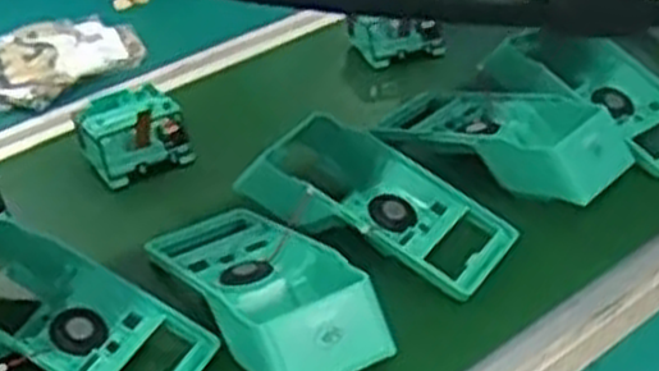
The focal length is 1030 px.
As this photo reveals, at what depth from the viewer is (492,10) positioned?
0.15 m

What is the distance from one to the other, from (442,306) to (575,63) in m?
0.32

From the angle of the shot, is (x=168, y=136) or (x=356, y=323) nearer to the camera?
(x=356, y=323)

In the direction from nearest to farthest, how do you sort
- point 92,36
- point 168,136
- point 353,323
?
point 353,323
point 168,136
point 92,36

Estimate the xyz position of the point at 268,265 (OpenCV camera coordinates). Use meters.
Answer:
(-0.040, 0.051, 0.660)

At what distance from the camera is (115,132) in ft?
2.52

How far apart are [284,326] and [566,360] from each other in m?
0.17

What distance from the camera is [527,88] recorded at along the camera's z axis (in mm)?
811

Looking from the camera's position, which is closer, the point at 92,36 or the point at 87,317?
the point at 87,317

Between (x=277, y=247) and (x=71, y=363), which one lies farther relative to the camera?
(x=277, y=247)

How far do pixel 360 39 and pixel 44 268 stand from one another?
0.40 metres

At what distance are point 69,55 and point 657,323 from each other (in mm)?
542

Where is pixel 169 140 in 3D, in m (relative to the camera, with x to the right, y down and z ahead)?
(-0.124, -0.035, 0.789)

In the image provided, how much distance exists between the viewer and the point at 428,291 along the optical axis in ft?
2.15

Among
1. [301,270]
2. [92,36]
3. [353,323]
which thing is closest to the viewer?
[353,323]

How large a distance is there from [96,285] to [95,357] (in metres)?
0.06

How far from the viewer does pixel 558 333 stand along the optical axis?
0.64 m

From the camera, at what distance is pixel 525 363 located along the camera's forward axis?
624mm

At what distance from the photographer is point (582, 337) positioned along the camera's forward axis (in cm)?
63.2

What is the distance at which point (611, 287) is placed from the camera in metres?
0.68

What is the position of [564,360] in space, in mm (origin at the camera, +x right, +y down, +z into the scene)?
(139, 103, 619)

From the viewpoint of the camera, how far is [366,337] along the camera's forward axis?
23.10 inches
